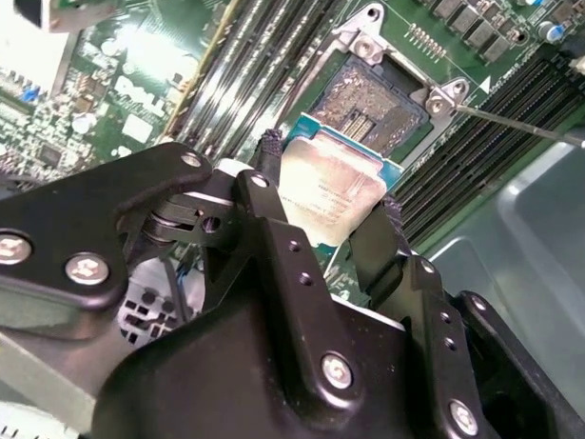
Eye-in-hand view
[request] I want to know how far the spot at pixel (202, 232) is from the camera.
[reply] 10.4cm
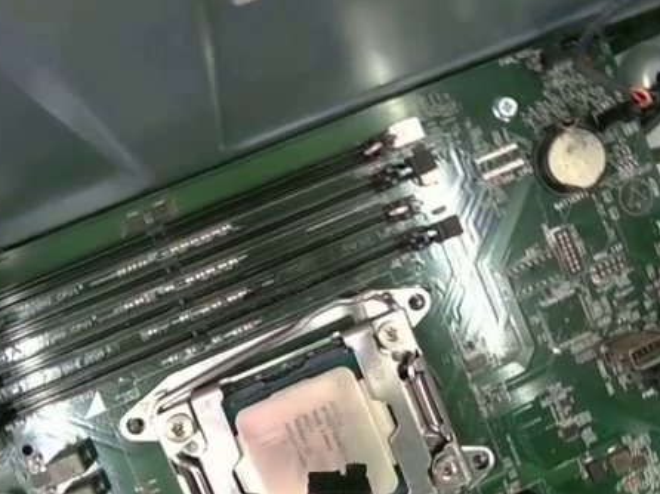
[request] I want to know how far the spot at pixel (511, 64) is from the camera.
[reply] 19.6cm
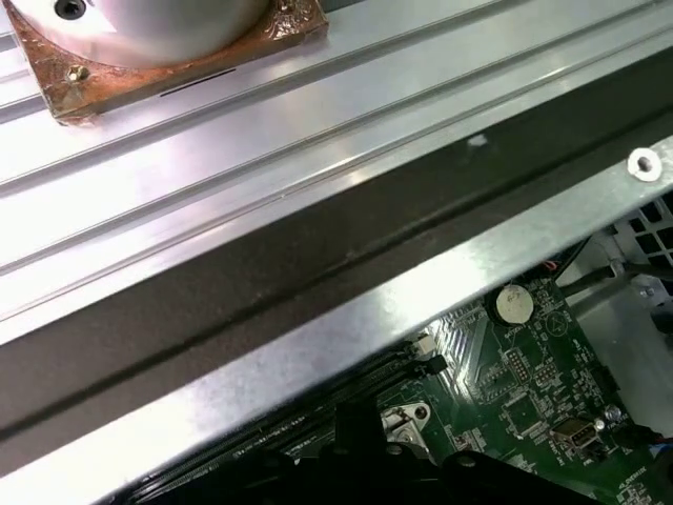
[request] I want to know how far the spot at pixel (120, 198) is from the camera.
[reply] 21.3cm
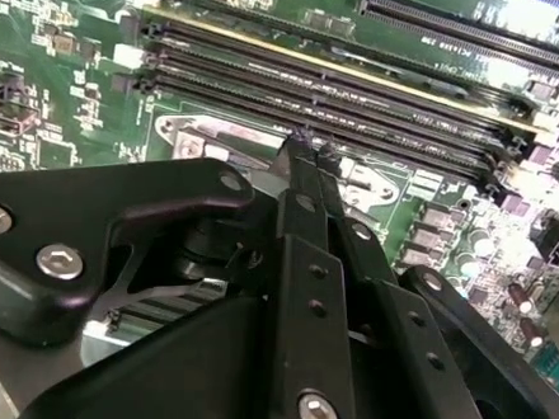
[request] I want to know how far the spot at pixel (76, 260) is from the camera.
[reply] 7.2cm
